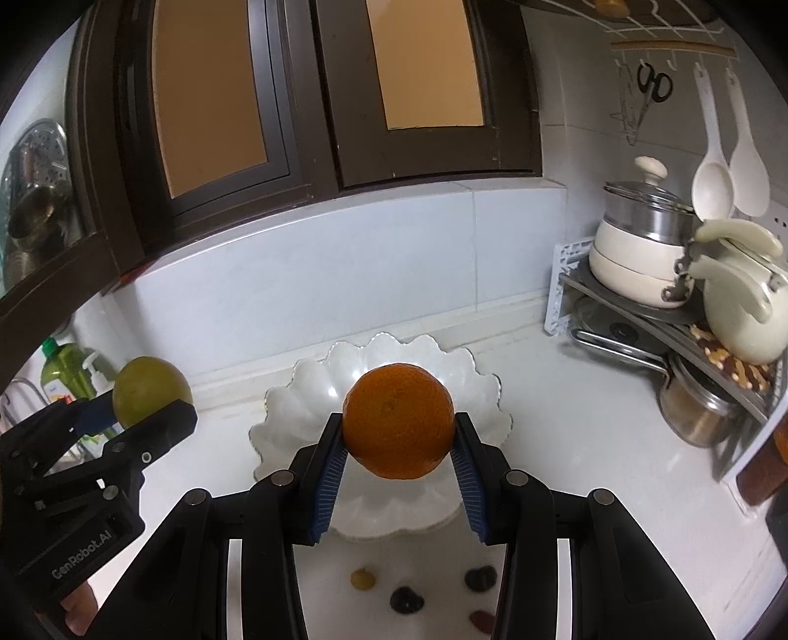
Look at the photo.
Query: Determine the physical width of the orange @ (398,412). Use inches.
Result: About 1.6 in.
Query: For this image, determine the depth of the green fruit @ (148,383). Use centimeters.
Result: Its depth is about 10.6 cm.
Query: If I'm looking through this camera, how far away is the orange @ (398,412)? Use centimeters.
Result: Its depth is about 10.1 cm.
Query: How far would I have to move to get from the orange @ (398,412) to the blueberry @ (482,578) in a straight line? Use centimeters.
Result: Roughly 21.6 cm.
